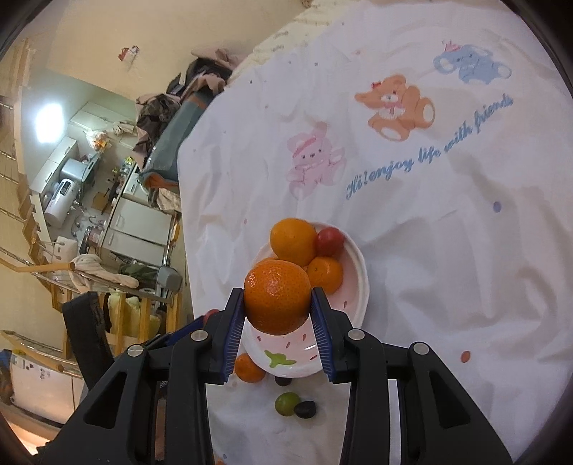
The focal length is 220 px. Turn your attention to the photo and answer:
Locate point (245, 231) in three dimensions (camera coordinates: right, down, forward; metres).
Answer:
(-0.056, -0.012, 0.382)

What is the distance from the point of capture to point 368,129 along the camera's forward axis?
0.838ft

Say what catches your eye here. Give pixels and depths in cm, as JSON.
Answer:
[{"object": "mandarin", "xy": [276, 295], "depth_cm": 10.5}]

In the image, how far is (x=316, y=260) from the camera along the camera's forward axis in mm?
244

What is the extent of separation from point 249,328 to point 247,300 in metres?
0.207

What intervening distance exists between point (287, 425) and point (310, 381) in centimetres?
7.3

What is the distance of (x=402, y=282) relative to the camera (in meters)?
0.180

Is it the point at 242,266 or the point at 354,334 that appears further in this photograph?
the point at 242,266

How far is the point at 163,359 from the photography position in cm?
6.5

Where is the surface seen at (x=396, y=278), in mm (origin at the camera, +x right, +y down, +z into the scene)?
(113, 39, 186)

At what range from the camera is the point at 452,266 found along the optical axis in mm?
148

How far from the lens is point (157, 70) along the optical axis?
3.442 ft

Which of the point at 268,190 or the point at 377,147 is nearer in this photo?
the point at 377,147

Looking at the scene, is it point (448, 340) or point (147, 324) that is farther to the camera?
point (147, 324)

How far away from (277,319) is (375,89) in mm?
355

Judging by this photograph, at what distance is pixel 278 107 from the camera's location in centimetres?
44.1

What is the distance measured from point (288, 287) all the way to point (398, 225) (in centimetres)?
15.3

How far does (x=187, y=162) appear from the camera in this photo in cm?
53.3
